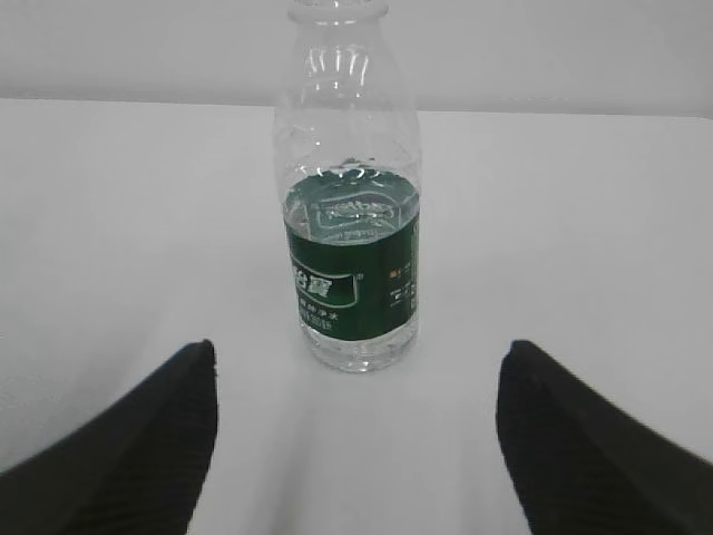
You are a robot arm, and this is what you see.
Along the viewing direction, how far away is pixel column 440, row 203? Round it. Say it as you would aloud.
fifteen inches
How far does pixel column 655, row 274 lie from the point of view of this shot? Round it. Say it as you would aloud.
twelve inches
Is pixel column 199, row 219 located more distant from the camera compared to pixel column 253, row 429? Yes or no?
yes
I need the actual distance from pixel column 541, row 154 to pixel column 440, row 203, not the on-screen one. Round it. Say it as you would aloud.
four inches
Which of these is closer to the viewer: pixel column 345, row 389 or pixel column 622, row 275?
pixel column 345, row 389
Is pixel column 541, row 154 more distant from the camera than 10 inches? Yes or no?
yes
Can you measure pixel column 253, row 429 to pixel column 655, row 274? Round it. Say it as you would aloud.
nine inches
